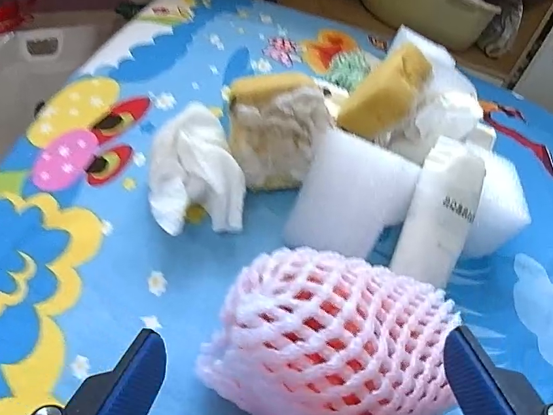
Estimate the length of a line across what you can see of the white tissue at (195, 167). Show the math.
Physical size ≈ 4.8 cm
Endpoints: (149, 169), (239, 166)
Size in the image = sqrt((239 - 149)^2 + (169 - 166)^2) = 90 px
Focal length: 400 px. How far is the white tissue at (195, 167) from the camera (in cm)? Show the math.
Depth = focal length * physical size / size in the image = 400 * 4.8 / 90 = 21.3 cm
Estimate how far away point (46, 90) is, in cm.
53.8
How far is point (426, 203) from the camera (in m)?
0.207
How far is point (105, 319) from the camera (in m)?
0.170
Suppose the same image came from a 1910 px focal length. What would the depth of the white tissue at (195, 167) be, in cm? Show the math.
Depth = focal length * physical size / size in the image = 1910 * 4.8 / 90 = 101.9 cm
